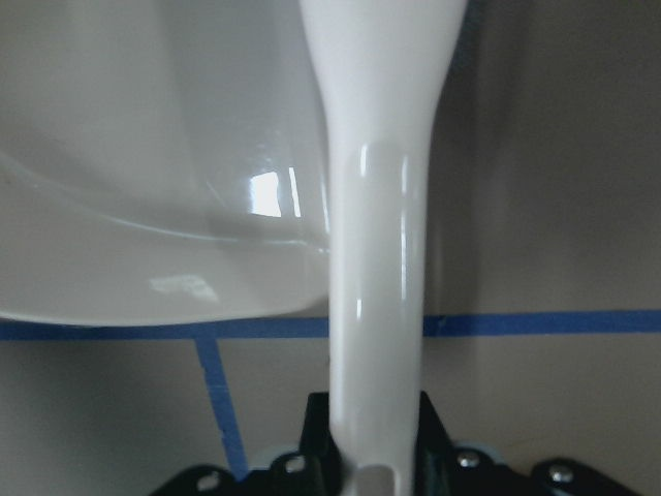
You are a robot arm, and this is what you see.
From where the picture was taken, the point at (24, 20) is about 6 in away.
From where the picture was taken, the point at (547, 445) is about 8 in away.
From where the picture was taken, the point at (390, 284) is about 5 in away.
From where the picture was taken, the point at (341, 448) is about 5 in away.
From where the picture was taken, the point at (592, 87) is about 6 in away.
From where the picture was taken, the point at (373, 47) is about 4 in away.
